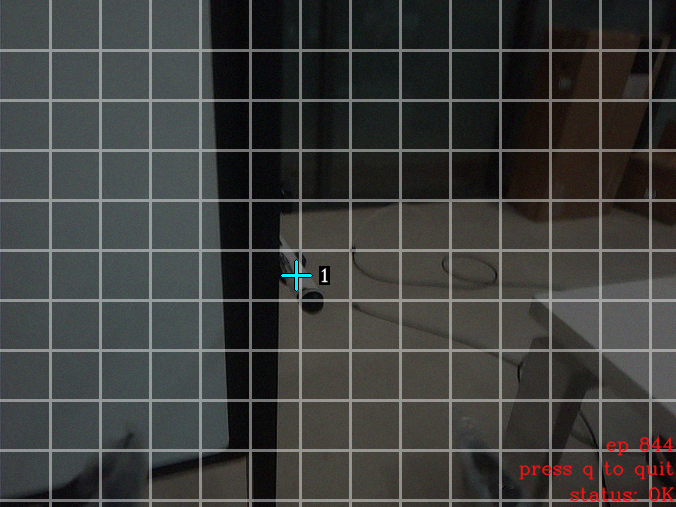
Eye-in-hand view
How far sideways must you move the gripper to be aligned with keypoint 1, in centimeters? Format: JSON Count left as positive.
{"left_cm": 2.6}

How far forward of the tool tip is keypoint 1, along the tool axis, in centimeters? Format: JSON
{"answer_cm": 19.1}

